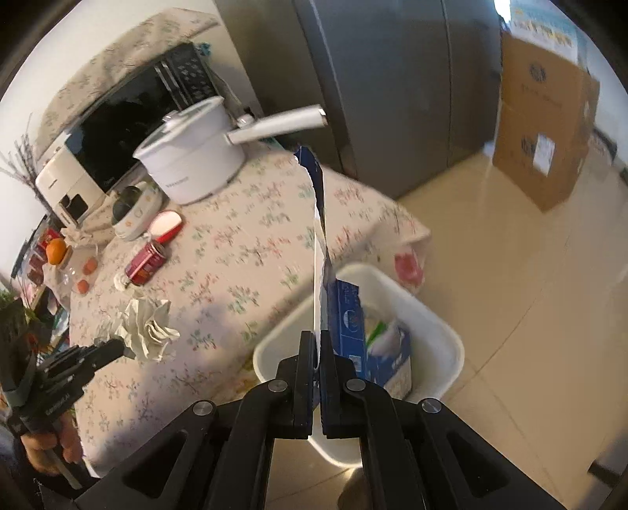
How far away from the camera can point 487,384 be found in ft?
1.365

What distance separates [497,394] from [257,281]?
1.890 ft

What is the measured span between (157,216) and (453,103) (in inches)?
35.89

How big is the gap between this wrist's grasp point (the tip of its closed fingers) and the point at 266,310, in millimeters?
180

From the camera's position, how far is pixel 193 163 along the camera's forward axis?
15.79 inches

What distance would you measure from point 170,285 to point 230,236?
141 millimetres

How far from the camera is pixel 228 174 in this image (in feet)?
1.552

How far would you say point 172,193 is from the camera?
0.447m

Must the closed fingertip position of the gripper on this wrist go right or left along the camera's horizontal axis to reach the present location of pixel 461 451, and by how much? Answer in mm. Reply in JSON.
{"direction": "right", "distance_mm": 42}

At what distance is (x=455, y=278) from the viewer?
1.866 ft

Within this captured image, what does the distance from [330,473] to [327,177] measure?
624mm

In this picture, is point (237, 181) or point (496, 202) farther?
point (496, 202)

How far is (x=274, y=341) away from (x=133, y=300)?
0.664 ft

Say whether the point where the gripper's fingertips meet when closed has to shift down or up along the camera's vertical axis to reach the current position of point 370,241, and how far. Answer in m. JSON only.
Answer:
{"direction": "up", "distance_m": 0.086}

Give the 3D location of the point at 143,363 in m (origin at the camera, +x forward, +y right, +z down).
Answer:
(0.301, -0.280, 0.144)

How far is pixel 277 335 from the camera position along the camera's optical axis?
33.1cm

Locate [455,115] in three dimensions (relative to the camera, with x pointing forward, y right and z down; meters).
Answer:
(0.571, 0.462, -0.530)

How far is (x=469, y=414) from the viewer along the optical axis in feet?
1.298

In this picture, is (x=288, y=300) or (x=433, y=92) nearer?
(x=288, y=300)

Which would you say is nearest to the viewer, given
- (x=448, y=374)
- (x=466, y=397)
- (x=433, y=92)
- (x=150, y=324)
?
(x=150, y=324)

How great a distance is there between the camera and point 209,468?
0.157ft

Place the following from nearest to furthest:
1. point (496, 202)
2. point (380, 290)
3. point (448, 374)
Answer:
point (448, 374) → point (380, 290) → point (496, 202)

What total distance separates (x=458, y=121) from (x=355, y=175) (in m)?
0.475

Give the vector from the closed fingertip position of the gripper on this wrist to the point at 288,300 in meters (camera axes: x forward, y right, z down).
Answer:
(0.177, -0.035, -0.005)

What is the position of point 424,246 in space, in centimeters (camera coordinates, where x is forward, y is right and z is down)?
(42.1, 20.4, -5.5)

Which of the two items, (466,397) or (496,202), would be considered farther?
(496,202)

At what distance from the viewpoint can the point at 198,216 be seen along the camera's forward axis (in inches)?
17.86
